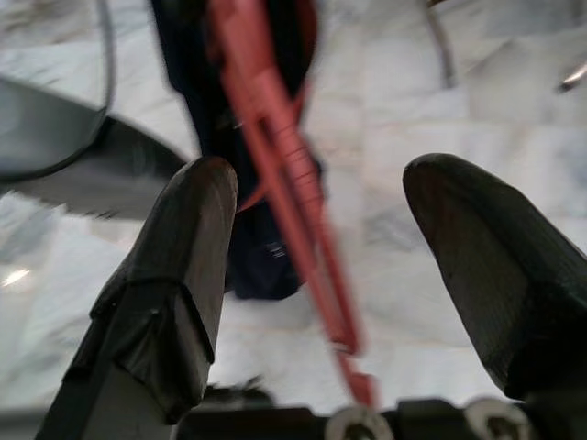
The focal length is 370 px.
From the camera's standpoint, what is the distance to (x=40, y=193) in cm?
30.5

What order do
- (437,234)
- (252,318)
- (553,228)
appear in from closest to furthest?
(553,228)
(437,234)
(252,318)

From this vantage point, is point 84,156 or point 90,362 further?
point 84,156

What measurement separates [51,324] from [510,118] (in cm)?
122.4

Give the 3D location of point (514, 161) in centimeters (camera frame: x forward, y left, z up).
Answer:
(87.8, -51.9, 12.4)

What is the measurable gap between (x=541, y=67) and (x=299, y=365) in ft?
3.247

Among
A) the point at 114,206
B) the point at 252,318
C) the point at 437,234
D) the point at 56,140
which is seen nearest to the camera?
the point at 437,234

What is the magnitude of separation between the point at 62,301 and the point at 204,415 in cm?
98.2

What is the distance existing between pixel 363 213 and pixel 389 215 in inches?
2.38

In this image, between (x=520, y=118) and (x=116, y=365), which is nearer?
(x=116, y=365)

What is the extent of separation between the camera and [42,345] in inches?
33.10

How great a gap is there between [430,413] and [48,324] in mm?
1021

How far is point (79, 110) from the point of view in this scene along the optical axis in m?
0.297

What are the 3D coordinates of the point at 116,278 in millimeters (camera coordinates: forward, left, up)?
(74, 36, -13)

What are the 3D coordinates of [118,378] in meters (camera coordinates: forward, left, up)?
(0.071, 0.035, -0.032)

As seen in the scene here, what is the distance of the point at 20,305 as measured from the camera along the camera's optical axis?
2.885ft

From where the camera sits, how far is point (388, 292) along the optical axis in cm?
80.6

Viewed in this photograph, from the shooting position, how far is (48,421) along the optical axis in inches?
2.67

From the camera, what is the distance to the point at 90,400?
0.214ft

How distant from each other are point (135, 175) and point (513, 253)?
34.2cm

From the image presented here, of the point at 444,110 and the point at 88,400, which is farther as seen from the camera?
the point at 444,110

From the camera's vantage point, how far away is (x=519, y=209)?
0.223ft

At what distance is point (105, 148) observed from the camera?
0.309 m
